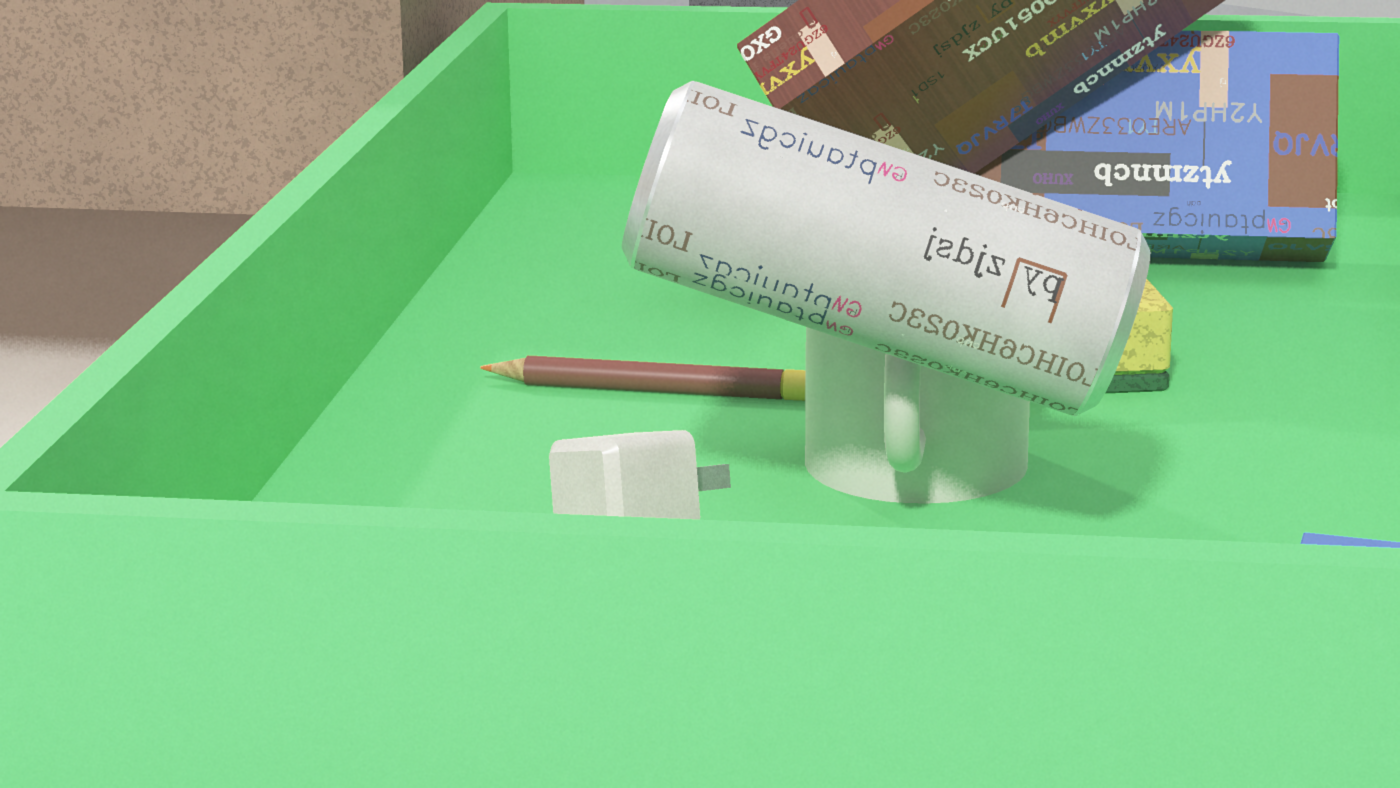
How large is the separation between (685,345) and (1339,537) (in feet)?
1.028

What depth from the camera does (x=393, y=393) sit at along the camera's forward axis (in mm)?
894

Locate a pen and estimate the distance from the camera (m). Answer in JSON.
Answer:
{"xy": [655, 377], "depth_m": 0.886}

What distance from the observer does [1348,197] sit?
3.680 ft

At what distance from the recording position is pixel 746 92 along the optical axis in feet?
3.767

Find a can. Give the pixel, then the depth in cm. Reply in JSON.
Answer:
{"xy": [886, 249], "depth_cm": 69.9}

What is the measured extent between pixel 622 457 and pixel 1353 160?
0.551m

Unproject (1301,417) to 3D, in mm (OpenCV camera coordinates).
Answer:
(193, 8, 864)

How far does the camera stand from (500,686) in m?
0.596

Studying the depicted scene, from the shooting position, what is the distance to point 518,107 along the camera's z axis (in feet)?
3.817

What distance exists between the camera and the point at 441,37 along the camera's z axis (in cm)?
115.2

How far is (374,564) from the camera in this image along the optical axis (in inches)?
23.23

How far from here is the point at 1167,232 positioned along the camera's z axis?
100.3 centimetres

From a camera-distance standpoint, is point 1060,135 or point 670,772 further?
point 1060,135

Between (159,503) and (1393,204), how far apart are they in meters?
0.660

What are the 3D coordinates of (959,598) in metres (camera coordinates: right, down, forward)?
(0.055, 0.044, 0.575)

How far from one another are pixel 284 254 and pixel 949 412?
210mm

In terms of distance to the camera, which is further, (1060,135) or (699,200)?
(1060,135)

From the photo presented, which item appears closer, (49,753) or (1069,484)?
(49,753)
